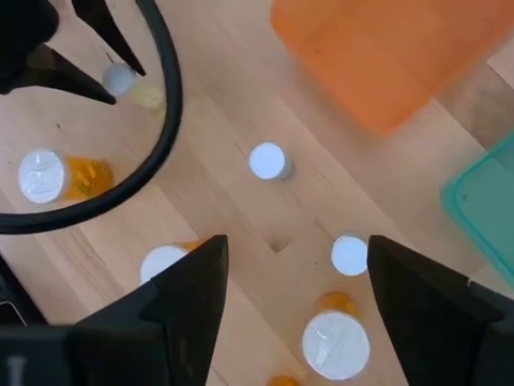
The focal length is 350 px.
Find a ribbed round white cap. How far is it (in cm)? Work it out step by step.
Location: (335, 344)
Endpoints: (313, 368), (358, 323)
Span in pixels = √((358 - 313)² + (368 - 323)²) = 64 px
Physical span ≈ 4.5 cm
Distance from the camera = focal length × physical span / span in pixels = 350 × 4.5 / 64 = 24.6 cm
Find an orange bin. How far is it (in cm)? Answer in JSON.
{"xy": [383, 49], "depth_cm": 29.8}
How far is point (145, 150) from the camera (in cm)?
34.1
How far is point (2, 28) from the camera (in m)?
0.16
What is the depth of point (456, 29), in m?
0.29
